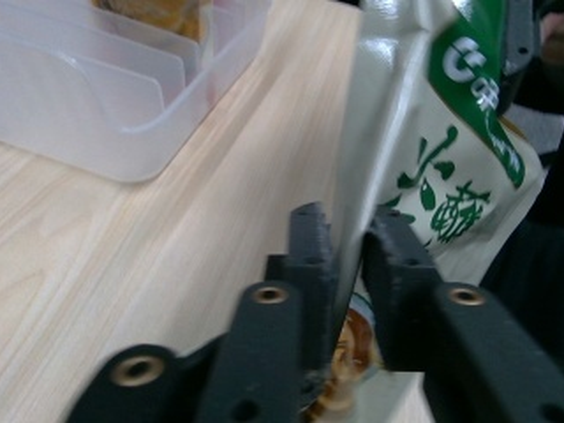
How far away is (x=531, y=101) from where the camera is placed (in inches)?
46.13

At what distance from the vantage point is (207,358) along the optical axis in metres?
0.068

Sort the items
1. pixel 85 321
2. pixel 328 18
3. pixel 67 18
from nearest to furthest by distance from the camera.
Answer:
pixel 85 321 → pixel 67 18 → pixel 328 18

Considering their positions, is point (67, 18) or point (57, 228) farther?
point (67, 18)

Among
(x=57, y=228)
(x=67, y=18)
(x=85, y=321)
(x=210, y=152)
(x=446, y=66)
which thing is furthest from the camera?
(x=67, y=18)

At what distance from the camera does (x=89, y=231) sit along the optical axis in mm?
222

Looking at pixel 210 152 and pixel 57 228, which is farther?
pixel 210 152

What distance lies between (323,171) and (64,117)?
162 millimetres

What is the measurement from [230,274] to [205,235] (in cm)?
3.0

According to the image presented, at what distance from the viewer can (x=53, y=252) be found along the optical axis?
21.1cm

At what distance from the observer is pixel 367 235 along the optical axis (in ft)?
0.324

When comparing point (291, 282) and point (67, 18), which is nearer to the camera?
point (291, 282)

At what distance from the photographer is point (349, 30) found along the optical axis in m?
0.438

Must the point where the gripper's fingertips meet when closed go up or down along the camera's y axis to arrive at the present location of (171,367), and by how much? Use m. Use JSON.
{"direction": "down", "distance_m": 0.017}

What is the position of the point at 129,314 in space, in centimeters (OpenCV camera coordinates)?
(-7.5, 5.1, 19.4)

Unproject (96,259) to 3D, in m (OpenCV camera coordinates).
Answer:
(-0.099, 0.026, 0.211)

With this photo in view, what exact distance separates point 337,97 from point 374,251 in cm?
27.9

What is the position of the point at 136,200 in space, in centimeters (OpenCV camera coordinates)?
(-8.8, -0.7, 24.0)

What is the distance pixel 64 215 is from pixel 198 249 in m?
0.078

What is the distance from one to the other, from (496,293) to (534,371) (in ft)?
0.983

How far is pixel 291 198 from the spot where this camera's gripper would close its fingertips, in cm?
14.8

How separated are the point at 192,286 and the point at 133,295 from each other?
0.030m

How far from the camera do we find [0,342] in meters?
0.180

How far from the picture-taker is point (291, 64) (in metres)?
0.373

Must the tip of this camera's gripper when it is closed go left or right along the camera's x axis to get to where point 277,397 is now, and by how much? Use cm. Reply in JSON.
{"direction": "left", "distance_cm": 1.9}

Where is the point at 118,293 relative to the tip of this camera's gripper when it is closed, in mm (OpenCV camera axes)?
(-101, 34, 88)

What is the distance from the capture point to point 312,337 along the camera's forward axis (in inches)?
3.09
